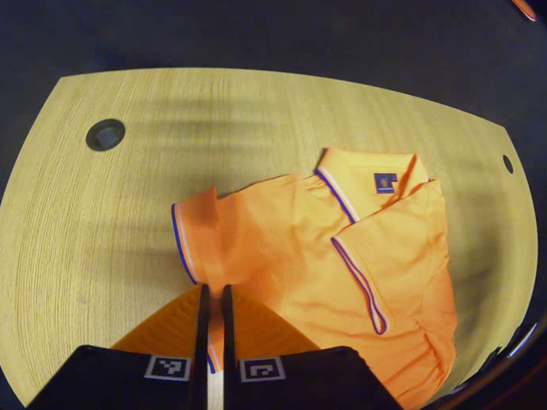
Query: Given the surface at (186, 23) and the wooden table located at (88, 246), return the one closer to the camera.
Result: the wooden table located at (88, 246)
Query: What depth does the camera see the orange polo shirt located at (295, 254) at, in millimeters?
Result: 256 mm
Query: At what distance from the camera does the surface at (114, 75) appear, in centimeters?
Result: 30.4 cm
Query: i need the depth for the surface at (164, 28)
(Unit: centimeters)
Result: 24.9 cm
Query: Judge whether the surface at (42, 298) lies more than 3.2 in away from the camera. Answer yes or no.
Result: yes
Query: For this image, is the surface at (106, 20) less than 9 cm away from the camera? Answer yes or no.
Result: no
